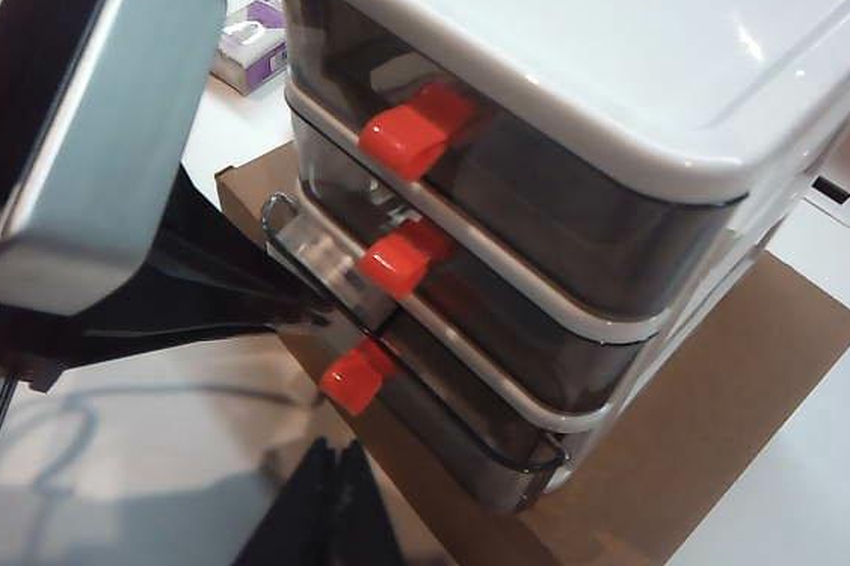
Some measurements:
Is the lowest drawer at (x=434, y=421) on the left or right of the gripper as seen in the photo? Tell me briefly.
=> Hmm, right.
How far is the lowest drawer at (x=434, y=421) beyond where the jaws currently end, along the gripper axis (cm)? Tell me briefly.
=> 8.8 cm ahead.
